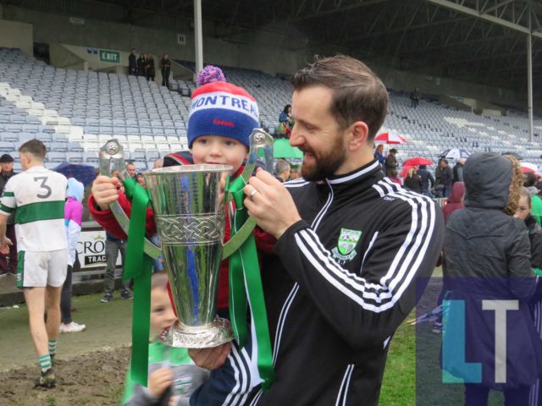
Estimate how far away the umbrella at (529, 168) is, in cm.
614.5
